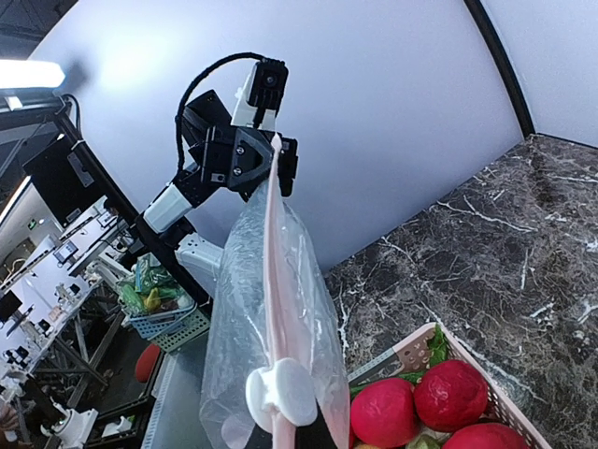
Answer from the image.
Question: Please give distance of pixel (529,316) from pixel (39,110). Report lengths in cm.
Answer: 97.9 centimetres

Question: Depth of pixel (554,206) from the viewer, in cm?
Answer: 44.5 centimetres

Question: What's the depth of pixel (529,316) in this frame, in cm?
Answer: 34.1 centimetres

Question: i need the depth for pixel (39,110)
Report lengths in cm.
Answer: 52.8 centimetres

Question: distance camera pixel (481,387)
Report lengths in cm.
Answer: 23.2 centimetres

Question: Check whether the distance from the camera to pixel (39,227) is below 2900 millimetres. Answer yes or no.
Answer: no

